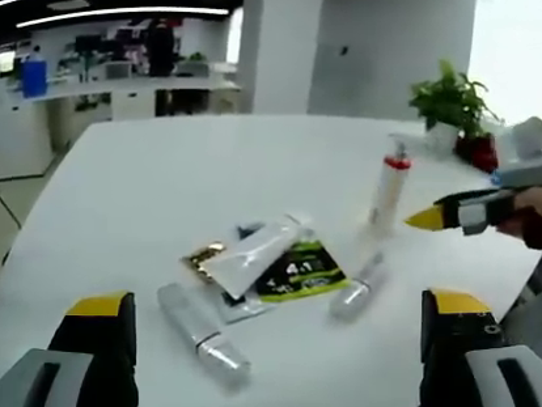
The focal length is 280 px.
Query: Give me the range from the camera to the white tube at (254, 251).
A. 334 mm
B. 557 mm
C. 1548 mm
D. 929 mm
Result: A. 334 mm
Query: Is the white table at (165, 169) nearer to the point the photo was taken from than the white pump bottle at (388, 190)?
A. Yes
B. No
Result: B. No
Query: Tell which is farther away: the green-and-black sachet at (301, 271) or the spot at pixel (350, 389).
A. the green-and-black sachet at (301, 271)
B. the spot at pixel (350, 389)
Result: A. the green-and-black sachet at (301, 271)
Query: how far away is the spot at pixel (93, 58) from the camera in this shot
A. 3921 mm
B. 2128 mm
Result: A. 3921 mm
